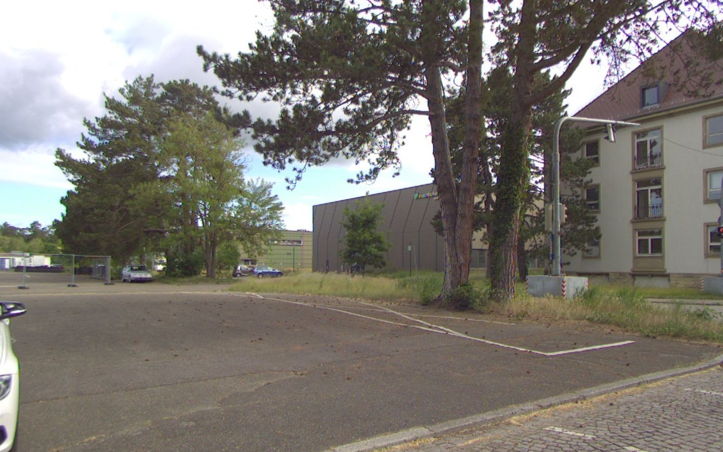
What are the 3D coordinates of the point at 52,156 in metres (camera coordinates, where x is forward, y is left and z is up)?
(41.68, 26.30, 5.73)

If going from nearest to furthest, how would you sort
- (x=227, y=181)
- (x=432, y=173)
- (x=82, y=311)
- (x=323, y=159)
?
1. (x=82, y=311)
2. (x=432, y=173)
3. (x=323, y=159)
4. (x=227, y=181)

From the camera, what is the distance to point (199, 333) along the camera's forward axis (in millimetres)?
9055

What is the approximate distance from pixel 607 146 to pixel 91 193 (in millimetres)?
41019

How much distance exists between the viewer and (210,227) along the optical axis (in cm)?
3940

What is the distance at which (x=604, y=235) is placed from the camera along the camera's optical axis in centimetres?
4102

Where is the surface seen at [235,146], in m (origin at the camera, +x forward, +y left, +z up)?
(39.74, 10.00, 6.02)

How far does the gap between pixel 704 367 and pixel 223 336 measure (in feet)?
25.3

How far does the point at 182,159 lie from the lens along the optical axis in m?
42.1

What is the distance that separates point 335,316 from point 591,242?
35350mm

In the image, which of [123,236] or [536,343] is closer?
[536,343]

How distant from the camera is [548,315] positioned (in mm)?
12710

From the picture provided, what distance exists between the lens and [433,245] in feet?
183

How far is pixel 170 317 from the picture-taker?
1075 cm

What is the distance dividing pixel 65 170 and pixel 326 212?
122 ft

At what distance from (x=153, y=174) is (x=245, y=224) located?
9.40 metres

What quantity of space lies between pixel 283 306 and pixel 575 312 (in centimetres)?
737

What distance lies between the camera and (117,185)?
4108 cm

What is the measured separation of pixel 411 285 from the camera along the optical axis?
18763 mm

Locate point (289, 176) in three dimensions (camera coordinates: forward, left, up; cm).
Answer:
(1264, 182, 118)

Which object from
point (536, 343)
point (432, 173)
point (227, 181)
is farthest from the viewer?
point (227, 181)

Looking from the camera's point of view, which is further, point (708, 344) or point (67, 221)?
point (67, 221)

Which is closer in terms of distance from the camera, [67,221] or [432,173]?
[432,173]
